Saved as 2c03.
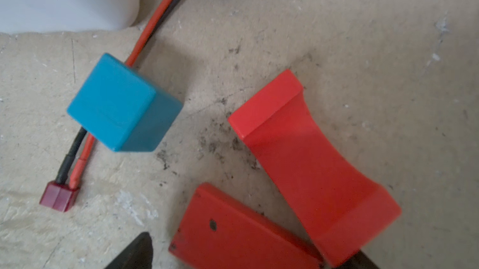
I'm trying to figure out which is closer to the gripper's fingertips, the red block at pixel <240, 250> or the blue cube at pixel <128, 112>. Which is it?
The red block.
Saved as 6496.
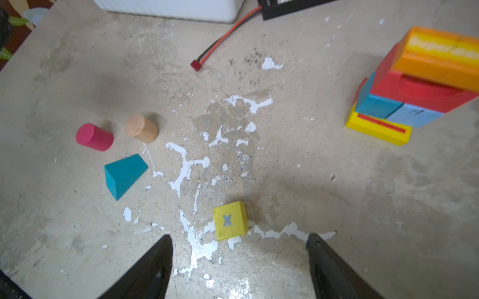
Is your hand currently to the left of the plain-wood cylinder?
Nope.
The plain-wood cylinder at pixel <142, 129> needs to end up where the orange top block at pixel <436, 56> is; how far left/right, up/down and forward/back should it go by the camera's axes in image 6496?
Right by 0.263 metres, up by 0.037 metres and back by 0.100 metres.
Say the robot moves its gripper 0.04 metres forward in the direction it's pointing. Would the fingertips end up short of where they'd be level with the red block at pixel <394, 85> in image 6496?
Yep.
